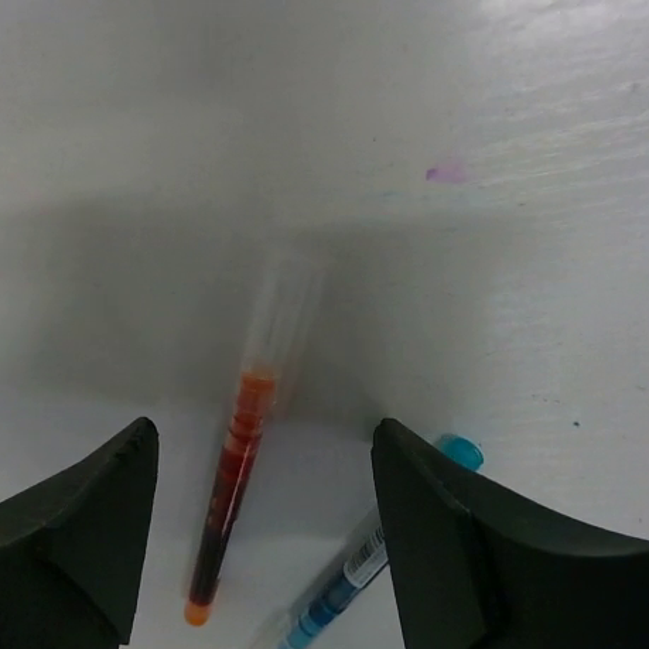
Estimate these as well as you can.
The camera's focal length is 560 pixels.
From the fingertips, the distance to the blue pen comes to 87mm.
